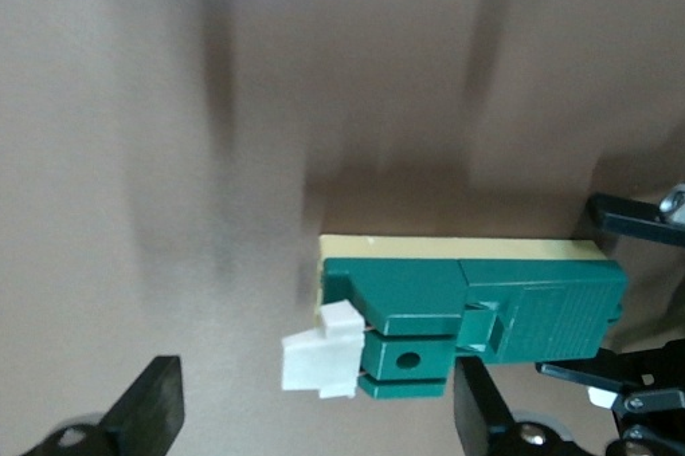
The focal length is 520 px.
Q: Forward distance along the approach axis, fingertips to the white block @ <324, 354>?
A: 0.8 cm
